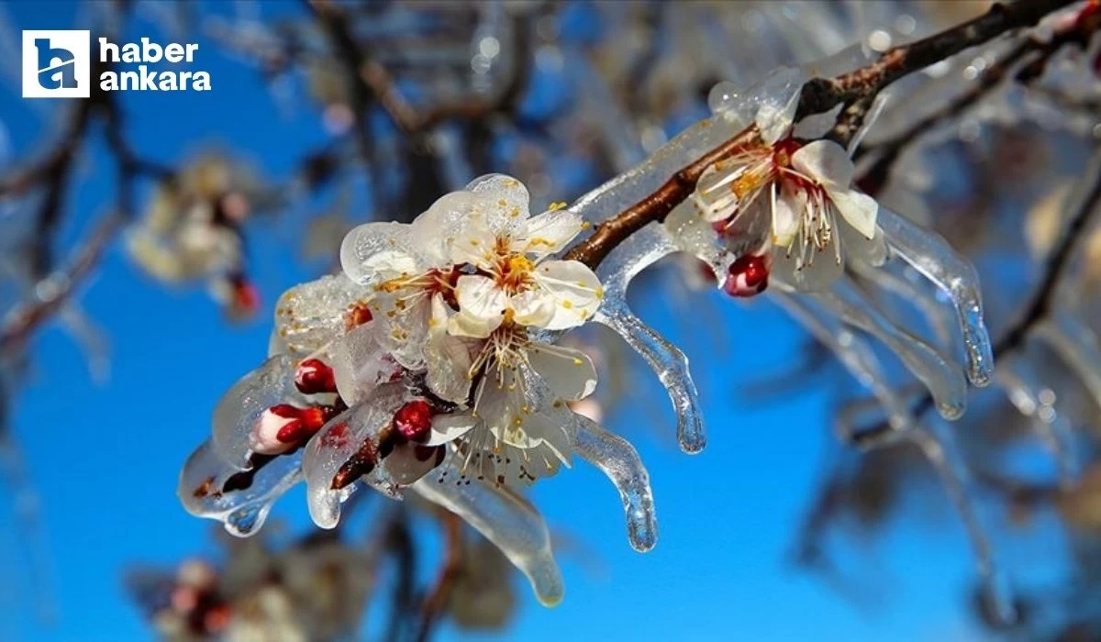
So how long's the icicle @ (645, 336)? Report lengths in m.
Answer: 0.032
